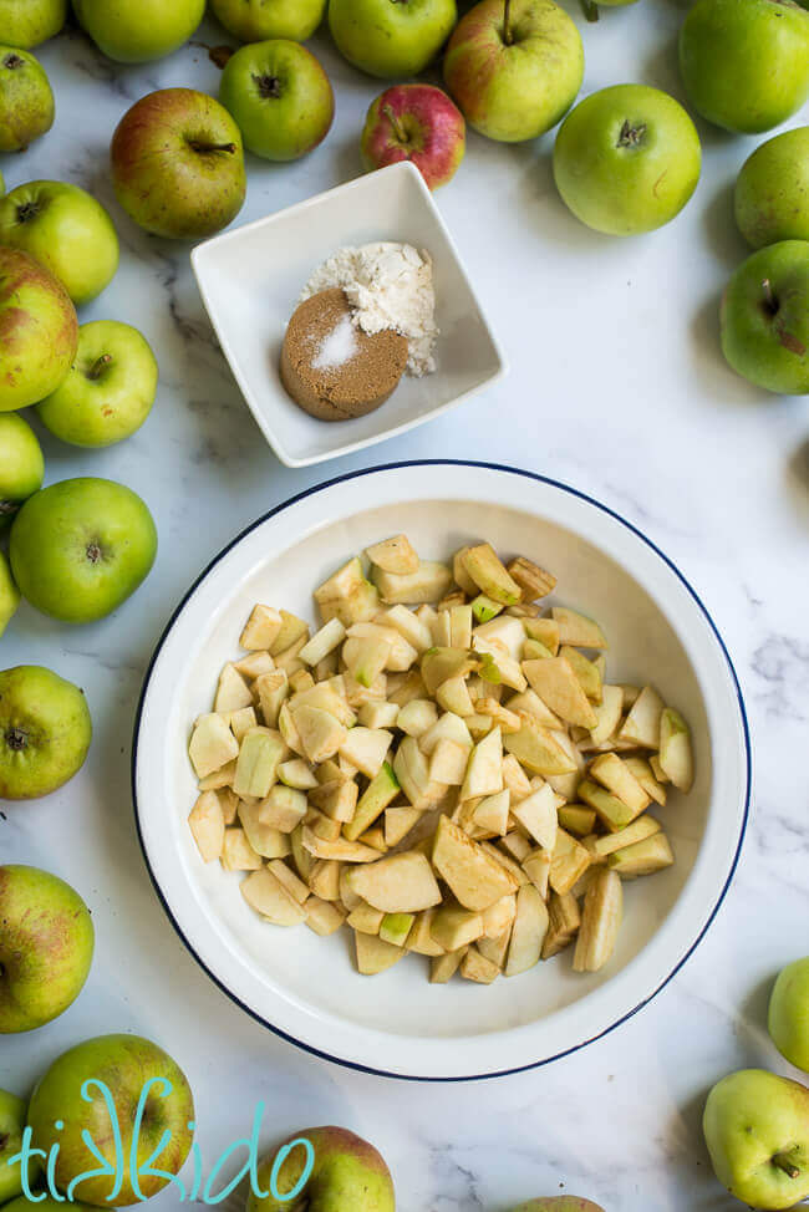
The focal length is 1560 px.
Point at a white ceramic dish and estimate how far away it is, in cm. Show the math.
Location: (402, 994)
Endpoints: (377, 1069), (512, 472)
Apparent span = sqrt((512 - 377)^2 + (1069 - 472)^2) = 612 px
True span: about 25.2 cm
Distance = focal length * true span / apparent span = 1560 * 25.2 / 612 = 64.2 cm
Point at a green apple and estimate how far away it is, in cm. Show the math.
Location: (95, 1116)
Endpoints: (93, 1203), (132, 1035)
Apparent span = sqrt((132 - 93)^2 + (1203 - 1035)^2) = 172 px
True span: about 6.9 cm
Distance = focal length * true span / apparent span = 1560 * 6.9 / 172 = 62.6 cm
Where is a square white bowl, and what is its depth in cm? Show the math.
Location: (279, 278)
Endpoints: (194, 273), (500, 350)
Apparent span = sqrt((500 - 194)^2 + (350 - 273)^2) = 316 px
True span: about 13.4 cm
Distance = focal length * true span / apparent span = 1560 * 13.4 / 316 = 66.2 cm
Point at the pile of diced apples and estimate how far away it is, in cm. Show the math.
Location: (436, 767)
Endpoints: (201, 718), (660, 823)
Apparent span = sqrt((660 - 201)^2 + (823 - 718)^2) = 471 px
True span: about 19.5 cm
Distance = focal length * true span / apparent span = 1560 * 19.5 / 471 = 64.6 cm
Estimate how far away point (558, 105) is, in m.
0.677
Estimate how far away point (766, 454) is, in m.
0.700
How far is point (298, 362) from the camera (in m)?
0.649
